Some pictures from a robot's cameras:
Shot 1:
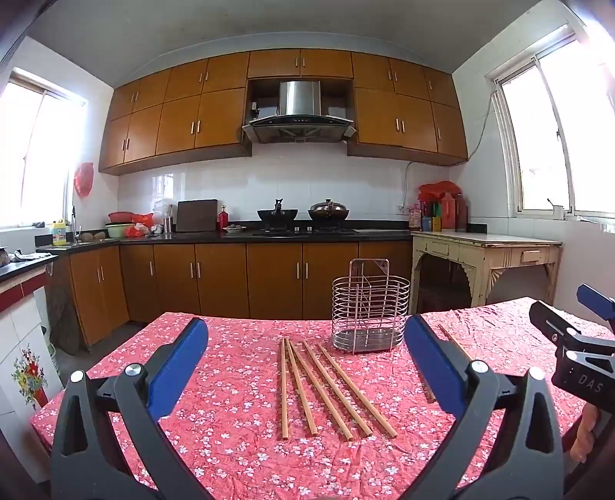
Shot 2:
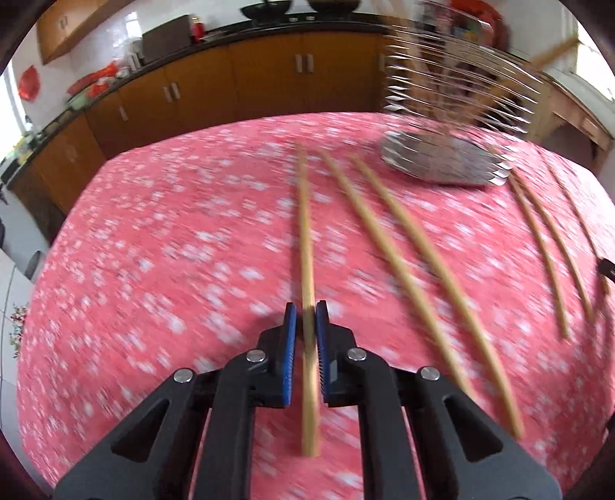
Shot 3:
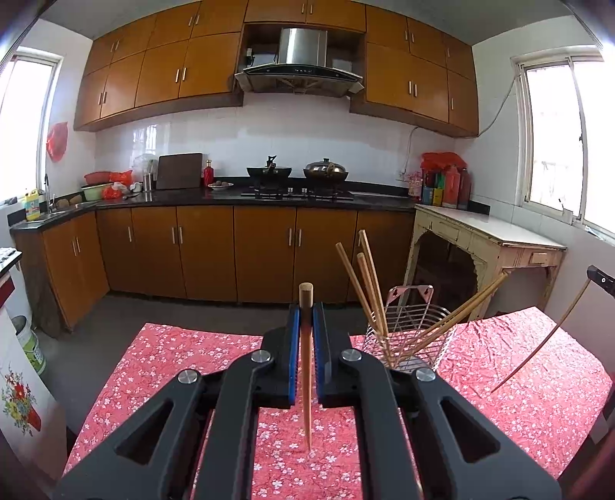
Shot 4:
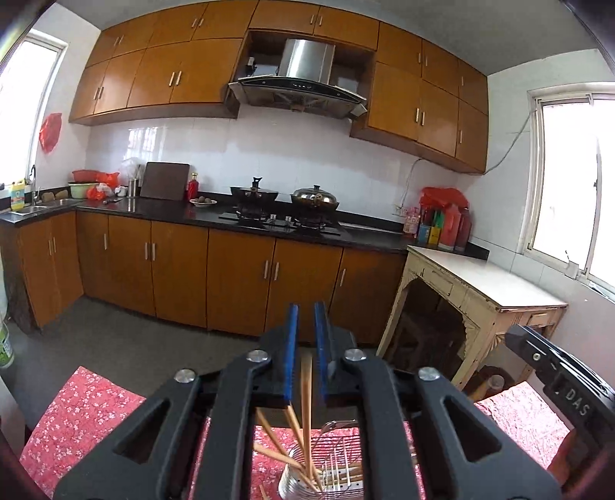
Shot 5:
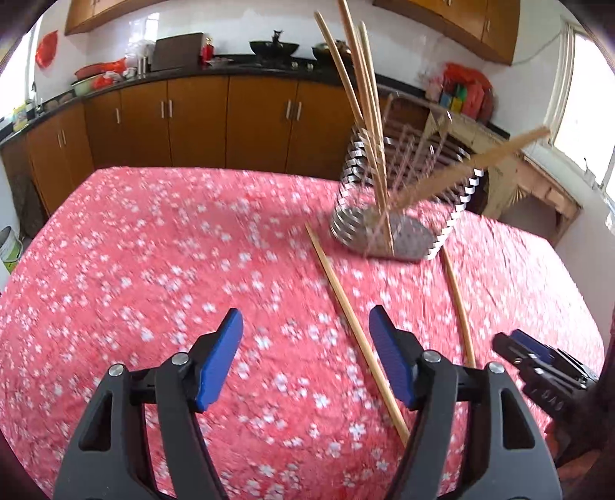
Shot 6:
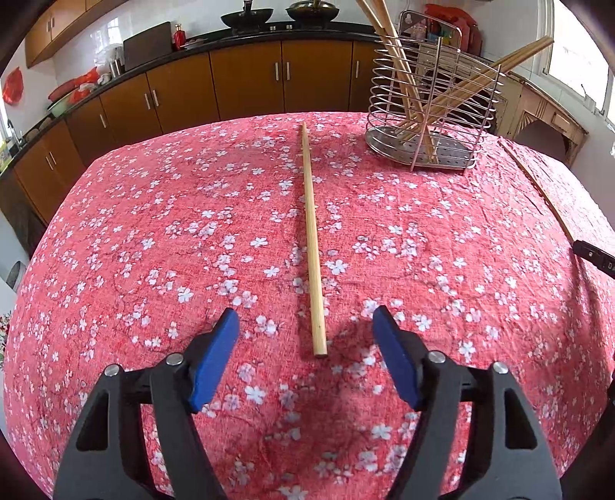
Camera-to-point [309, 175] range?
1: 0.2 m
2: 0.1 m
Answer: 1
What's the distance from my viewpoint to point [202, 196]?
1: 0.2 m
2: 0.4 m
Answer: 1
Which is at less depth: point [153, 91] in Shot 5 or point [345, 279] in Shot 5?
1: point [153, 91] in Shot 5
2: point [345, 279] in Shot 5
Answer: 2
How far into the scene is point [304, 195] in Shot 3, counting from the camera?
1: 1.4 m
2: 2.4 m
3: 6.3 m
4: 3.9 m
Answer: 1
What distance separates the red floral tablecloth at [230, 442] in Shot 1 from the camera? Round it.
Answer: 0.2 m
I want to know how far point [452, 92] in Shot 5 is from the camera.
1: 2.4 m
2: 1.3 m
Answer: 2
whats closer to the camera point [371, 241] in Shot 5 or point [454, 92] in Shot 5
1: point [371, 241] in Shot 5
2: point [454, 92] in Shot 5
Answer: 1
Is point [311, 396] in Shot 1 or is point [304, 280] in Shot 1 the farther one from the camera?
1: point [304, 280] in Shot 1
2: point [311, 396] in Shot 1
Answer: 1
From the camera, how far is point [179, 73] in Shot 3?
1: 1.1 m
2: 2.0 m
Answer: 1
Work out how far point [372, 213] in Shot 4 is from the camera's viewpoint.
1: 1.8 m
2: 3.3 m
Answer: 1
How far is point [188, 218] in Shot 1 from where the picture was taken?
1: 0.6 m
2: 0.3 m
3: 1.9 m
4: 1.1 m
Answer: 3
